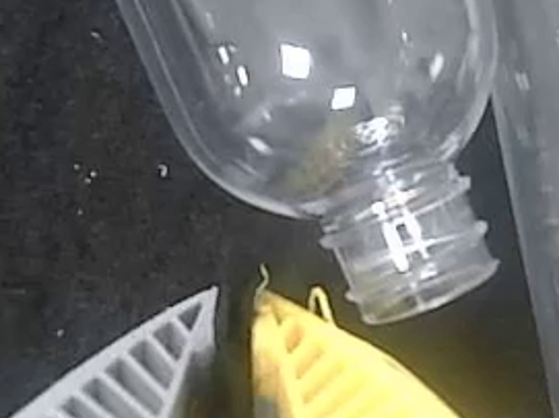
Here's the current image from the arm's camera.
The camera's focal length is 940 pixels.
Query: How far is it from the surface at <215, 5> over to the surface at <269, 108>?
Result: Roughly 1.4cm.
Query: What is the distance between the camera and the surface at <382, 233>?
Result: Roughly 11.8cm.
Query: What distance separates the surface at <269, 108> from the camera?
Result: Roughly 11.5cm.
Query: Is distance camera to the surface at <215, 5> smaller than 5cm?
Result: No.
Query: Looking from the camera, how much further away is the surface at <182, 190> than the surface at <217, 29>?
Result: Roughly 2.2cm.
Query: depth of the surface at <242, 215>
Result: Roughly 13.9cm.
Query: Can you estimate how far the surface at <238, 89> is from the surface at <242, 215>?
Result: Roughly 2.8cm.
